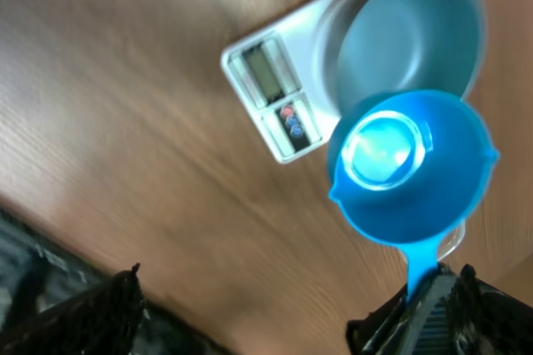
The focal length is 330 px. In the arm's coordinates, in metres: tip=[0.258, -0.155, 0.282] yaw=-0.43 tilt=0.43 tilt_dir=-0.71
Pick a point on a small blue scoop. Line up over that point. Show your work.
Small blue scoop: at (412, 159)
Where the gripper would land: (181, 62)
Gap right in the picture ≈ 0.117 m
Gap up in the picture ≈ -0.025 m
Picture right, in the arm's axes = (cos(yaw), sin(yaw)) = (cos(-0.43), sin(-0.43)) = (0.909, -0.417)
Picture up, in the arm's axes = (-sin(yaw), cos(yaw)) = (0.417, 0.909)
Move = gap right * picture right + gap up * picture up = 0.117 * (0.909, -0.417) + (-0.025) * (0.417, 0.909) = (0.096, -0.072) m
Target = tip + move = (0.258, -0.155) + (0.096, -0.072) = (0.354, -0.227) m
Distance to move = sqrt(0.096^2 + (-0.072)^2) = 0.120 m
Lined up to begin with (within 0.02 m)? 0.120 >= 0.02, so no
